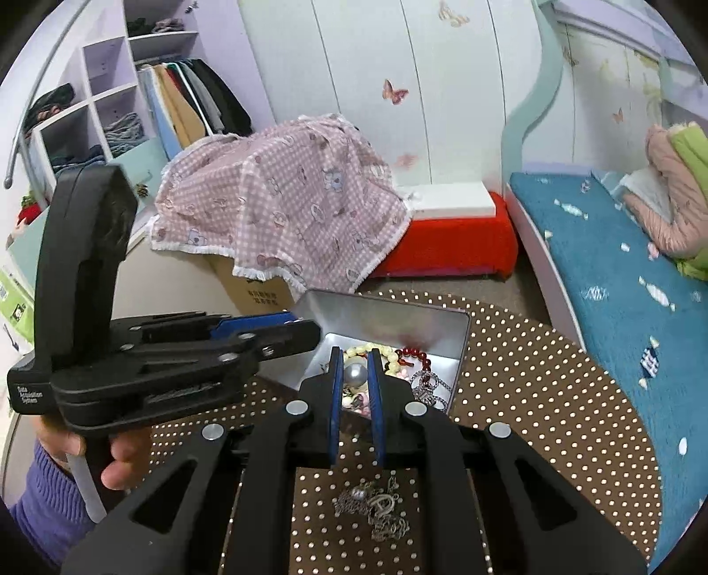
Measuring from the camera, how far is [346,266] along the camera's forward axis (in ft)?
3.525

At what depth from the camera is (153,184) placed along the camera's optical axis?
0.775m

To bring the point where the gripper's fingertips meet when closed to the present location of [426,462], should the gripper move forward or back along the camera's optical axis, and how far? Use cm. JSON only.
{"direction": "back", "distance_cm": 7.2}

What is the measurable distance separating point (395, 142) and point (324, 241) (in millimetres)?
679

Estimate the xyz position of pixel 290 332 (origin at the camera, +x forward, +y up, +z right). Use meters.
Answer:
(0.141, -0.024, -0.033)

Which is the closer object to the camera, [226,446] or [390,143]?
[226,446]

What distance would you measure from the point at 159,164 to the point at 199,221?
33.9cm

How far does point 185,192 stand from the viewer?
76.7 cm

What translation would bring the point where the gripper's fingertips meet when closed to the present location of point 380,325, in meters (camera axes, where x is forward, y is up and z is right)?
(0.107, 0.004, 0.023)

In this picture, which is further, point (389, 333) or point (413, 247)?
point (413, 247)

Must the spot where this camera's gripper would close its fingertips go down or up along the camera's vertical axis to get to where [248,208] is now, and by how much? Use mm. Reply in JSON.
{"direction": "up", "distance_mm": 250}

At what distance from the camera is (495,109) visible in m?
0.944

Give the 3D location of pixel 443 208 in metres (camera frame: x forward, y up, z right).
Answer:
(1.074, 0.332, 0.378)

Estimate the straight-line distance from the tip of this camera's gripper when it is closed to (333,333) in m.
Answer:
0.155

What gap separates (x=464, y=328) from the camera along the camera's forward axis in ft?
0.630

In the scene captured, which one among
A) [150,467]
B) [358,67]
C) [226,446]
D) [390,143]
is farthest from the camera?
[390,143]

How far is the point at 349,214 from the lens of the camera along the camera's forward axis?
1081 millimetres

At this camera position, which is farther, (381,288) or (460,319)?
(381,288)

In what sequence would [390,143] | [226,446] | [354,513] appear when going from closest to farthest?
[226,446] < [354,513] < [390,143]

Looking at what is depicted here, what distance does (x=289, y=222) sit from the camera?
0.754m

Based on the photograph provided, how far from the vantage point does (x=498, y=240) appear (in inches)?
41.50

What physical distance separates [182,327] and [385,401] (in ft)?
0.423

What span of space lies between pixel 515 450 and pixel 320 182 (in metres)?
0.990

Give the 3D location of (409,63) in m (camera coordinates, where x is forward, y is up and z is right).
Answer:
(0.899, 1.010, 0.251)

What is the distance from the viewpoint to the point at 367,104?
1.088m

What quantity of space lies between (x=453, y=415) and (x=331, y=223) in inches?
35.77

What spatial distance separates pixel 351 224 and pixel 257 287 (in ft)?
1.475
